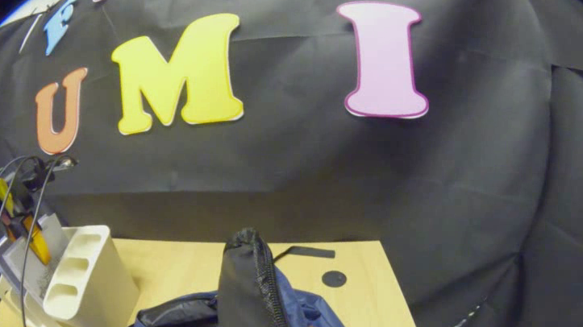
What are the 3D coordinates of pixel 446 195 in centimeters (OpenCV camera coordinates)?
(35.5, 6.0, 53.9)

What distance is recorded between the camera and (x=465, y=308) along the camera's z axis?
0.562 m

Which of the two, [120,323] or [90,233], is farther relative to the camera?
[90,233]

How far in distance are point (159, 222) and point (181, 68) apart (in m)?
0.480

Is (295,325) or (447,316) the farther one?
(447,316)

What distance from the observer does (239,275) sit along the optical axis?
15.3 centimetres

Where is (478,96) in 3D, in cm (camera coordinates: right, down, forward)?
(39.7, -20.5, 46.9)

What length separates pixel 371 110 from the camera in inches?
20.64

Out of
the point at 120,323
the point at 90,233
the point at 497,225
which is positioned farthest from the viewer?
the point at 497,225

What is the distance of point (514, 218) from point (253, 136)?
67.5 centimetres

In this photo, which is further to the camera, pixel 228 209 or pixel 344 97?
pixel 228 209

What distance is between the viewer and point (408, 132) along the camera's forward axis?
52.5 cm

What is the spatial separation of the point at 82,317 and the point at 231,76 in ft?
1.943

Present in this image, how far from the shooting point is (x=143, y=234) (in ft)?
2.337

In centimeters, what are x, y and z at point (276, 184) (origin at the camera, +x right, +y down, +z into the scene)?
(-3.2, 5.4, 60.4)

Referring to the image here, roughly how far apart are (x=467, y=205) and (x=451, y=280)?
10.04 inches

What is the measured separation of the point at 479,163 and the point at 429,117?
0.168 metres

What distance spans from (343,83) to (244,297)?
0.490m

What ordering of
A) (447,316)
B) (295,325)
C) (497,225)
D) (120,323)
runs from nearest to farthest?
(295,325) → (120,323) → (497,225) → (447,316)

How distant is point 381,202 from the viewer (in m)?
0.594

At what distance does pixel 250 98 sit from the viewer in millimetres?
557

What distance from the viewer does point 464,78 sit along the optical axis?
1.531ft

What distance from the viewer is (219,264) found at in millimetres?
589
